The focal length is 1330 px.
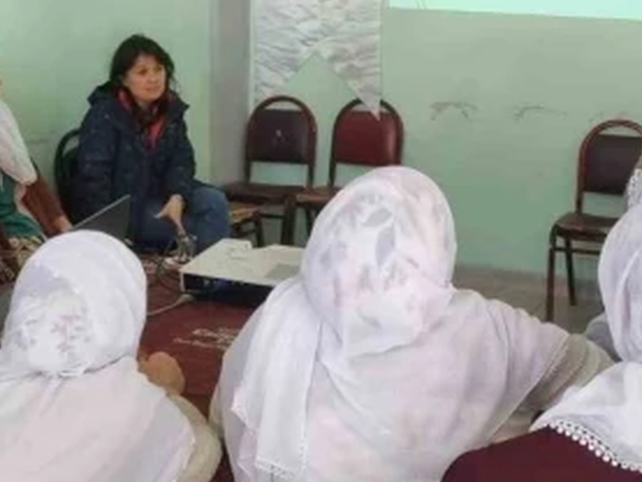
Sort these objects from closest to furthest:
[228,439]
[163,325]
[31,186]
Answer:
[228,439] < [163,325] < [31,186]

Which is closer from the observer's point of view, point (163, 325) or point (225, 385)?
point (225, 385)

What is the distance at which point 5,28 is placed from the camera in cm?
432

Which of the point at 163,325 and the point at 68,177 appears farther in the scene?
the point at 68,177

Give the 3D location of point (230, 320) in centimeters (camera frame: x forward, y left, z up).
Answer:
(252, 17, -15)

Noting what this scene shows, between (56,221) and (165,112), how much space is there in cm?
52

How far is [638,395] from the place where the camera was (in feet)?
4.90

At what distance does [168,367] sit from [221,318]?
37cm

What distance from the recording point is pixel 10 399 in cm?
159

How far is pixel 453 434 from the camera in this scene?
1788 millimetres

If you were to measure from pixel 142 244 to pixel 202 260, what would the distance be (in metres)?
1.68

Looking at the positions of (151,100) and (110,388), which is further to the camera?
(151,100)

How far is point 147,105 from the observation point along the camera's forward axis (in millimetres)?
4402

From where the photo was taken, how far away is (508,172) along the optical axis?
5.22 m

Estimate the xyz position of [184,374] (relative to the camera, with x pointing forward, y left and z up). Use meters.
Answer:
(2.27, 0.23, -0.22)

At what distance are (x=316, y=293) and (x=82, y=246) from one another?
1.04 feet

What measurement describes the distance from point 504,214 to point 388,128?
0.57m

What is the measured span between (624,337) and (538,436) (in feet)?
0.80

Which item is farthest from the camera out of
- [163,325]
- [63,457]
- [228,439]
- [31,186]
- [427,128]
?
[427,128]

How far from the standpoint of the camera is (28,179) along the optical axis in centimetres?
411

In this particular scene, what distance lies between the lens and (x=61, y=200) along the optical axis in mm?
4550

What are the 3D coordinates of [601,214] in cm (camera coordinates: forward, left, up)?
(498, -106, 10)

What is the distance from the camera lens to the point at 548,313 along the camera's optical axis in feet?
15.8
